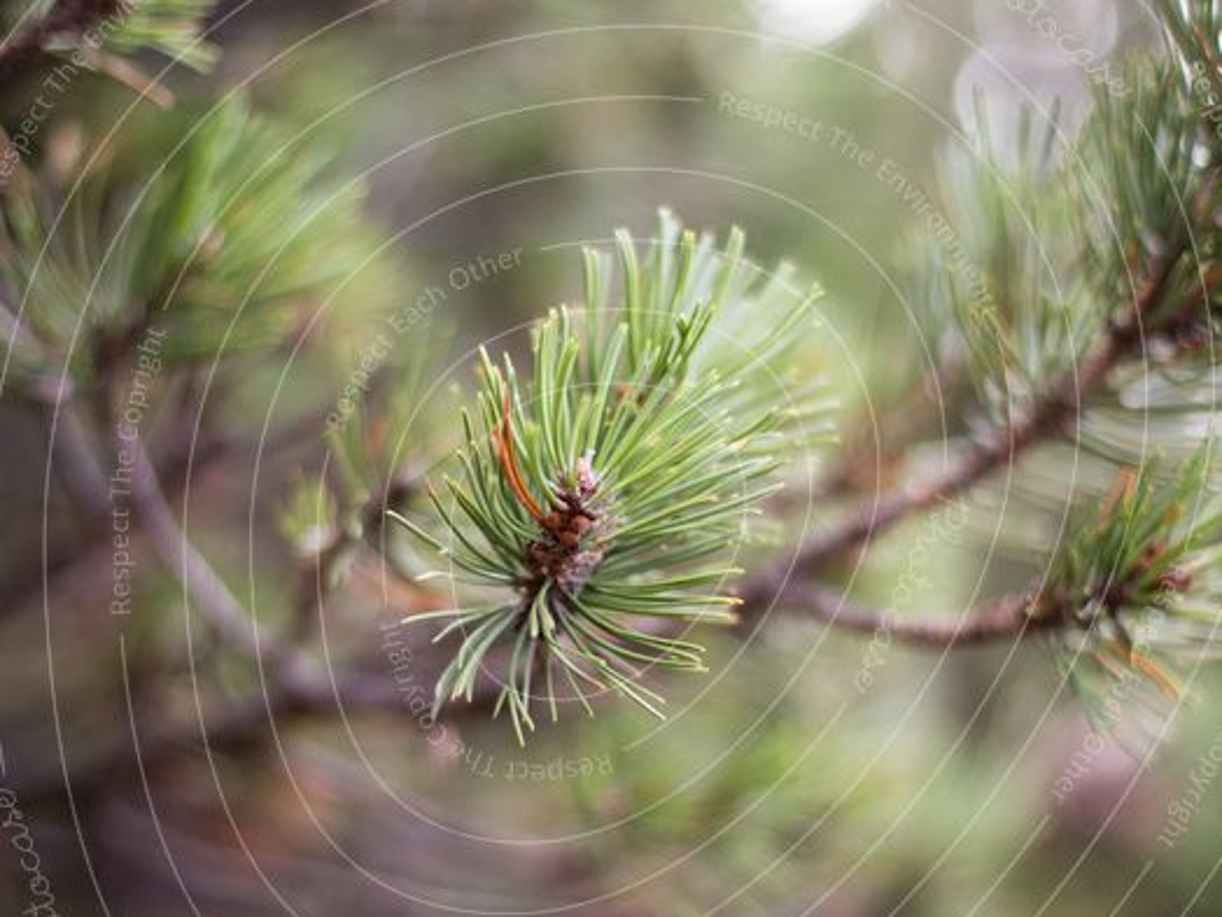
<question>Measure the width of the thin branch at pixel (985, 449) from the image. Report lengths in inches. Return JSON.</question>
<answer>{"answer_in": 0.3}</answer>
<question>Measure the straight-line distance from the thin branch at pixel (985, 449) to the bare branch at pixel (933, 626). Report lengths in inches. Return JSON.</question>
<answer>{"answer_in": 1.6}</answer>
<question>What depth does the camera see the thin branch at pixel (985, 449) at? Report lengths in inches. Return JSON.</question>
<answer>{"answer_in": 11.2}</answer>
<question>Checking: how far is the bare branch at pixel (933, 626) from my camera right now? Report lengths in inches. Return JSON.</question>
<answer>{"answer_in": 10.8}</answer>
